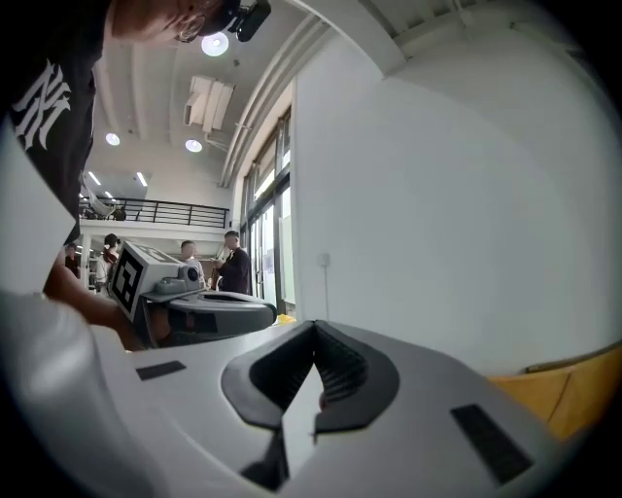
Report the depth value at the point at x=275, y=280.
(1) 2.24 metres
(2) 1.19 metres
(1) 2.24 metres
The point at x=265, y=289 or the point at x=404, y=247: which one is nearer the camera?
(1) the point at x=404, y=247
(2) the point at x=265, y=289
(1) the point at x=404, y=247
Tell me: the point at x=204, y=198 or the point at x=281, y=128, which is nearer the camera?
(1) the point at x=281, y=128
(2) the point at x=204, y=198
(1) the point at x=281, y=128
Determine whether the point at x=306, y=304 is positioned at a distance of less than 0.6 metres from the camera.
(1) Yes
(2) No
(2) No
Does the point at x=272, y=243 lie beyond 2 metres of the camera?
(1) No
(2) Yes
(2) Yes
